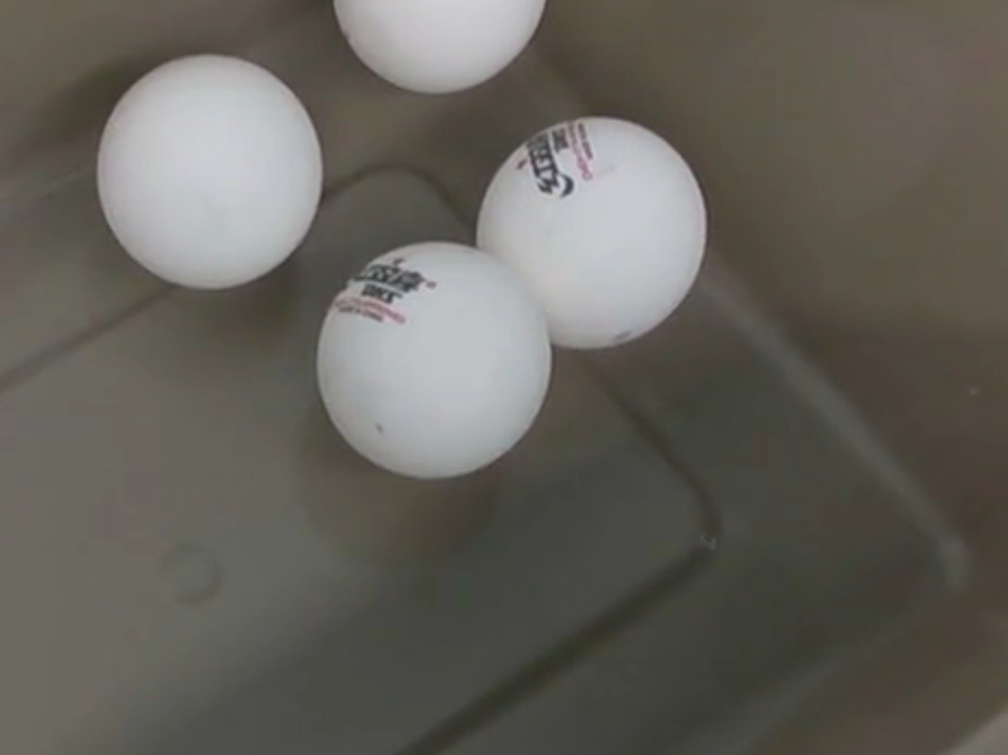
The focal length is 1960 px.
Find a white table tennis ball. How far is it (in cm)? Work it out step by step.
Pixel: (212, 153)
Endpoints: (209, 55), (209, 286)
Apparent span = 286 − 55 = 231 px
Actual span ≈ 3.9 cm
Distance from the camera = focal length × actual span / apparent span = 1960 × 3.9 / 231 = 33.1 cm
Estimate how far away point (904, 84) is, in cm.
32.6
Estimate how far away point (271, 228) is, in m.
0.34
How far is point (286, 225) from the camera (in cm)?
34.5
